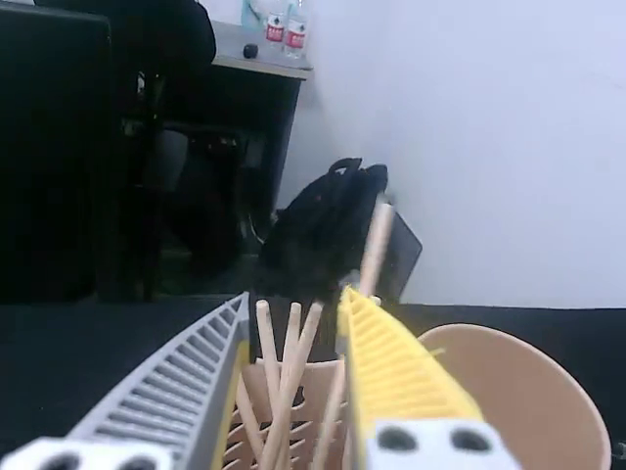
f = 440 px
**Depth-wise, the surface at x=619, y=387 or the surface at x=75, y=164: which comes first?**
surface at x=619, y=387

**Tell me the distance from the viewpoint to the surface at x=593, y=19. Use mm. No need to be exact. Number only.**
676

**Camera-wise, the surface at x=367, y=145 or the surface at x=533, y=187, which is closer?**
surface at x=533, y=187

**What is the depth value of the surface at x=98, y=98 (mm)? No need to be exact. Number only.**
631

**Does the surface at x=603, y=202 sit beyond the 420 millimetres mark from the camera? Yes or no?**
yes

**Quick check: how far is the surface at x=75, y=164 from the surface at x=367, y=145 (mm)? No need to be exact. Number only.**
781

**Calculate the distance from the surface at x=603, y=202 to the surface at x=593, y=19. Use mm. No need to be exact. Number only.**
282

